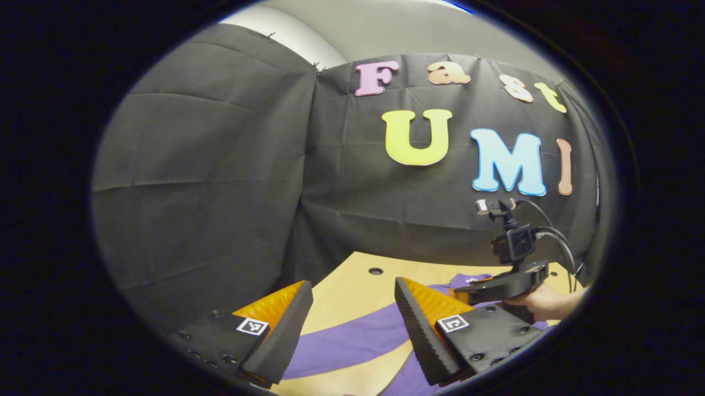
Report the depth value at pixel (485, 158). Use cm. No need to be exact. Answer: 62 cm
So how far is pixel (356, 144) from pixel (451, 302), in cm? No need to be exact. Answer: 98 cm
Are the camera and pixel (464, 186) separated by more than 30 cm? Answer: yep
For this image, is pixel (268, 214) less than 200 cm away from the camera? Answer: yep
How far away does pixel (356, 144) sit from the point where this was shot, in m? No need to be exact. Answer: 0.96 m
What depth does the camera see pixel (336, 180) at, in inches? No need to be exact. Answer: 40 in
